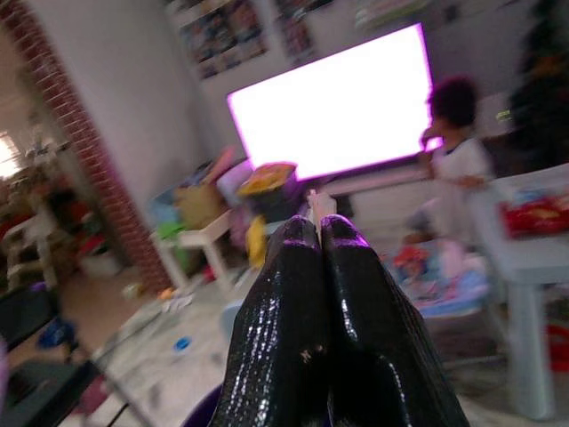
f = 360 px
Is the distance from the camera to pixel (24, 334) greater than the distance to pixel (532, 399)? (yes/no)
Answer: yes
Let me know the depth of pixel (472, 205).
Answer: 104.4 cm
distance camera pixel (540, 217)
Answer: 83.4 cm
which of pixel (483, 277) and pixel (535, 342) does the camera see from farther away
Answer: pixel (483, 277)
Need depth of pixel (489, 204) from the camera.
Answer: 102.1 cm
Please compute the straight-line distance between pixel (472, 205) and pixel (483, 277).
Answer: 20.9 cm
